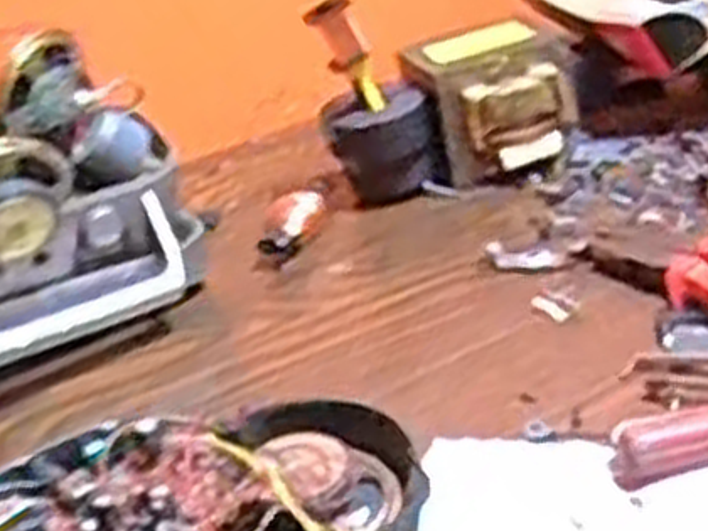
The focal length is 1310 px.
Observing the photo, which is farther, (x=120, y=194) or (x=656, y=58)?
(x=656, y=58)

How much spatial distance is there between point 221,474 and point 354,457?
0.167 feet

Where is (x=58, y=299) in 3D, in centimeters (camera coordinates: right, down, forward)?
(-14.9, 1.7, 67.8)

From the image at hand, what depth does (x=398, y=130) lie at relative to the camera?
30.26 inches

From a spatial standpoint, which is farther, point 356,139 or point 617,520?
point 356,139

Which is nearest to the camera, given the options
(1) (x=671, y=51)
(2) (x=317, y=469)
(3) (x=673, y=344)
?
(2) (x=317, y=469)

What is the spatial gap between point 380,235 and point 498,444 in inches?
9.07

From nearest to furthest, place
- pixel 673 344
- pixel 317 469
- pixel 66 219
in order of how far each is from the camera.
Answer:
pixel 317 469 → pixel 673 344 → pixel 66 219

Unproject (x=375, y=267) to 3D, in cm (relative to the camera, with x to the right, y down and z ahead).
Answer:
(1.2, 0.1, 72.2)

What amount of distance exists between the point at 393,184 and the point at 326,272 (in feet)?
0.279

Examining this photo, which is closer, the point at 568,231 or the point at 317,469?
the point at 317,469

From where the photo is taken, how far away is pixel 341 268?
2.392ft

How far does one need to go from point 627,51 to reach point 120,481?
44.9 cm

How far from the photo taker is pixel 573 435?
0.547 meters

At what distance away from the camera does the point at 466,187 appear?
78.5 centimetres

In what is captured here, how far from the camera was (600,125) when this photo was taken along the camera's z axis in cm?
80.9

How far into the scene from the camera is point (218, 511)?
45.2 cm

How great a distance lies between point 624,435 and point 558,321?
5.17 inches

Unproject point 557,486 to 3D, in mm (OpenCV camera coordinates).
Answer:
(82, 90, 522)

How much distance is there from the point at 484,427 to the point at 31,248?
0.240m

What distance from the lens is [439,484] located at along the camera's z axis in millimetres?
540

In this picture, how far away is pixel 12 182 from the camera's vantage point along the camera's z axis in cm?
62.8

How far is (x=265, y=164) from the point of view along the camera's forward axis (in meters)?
0.864
